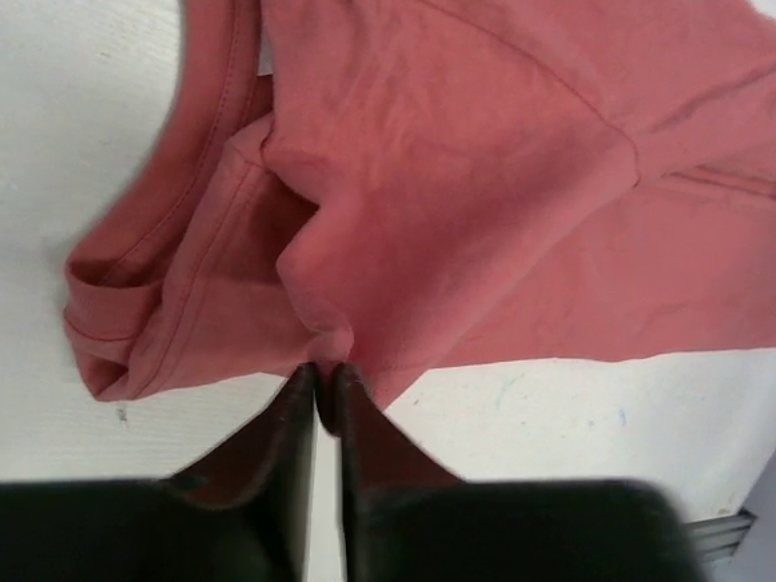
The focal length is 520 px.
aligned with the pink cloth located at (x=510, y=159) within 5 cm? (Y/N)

N.

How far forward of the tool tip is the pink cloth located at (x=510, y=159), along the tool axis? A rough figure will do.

12 cm.

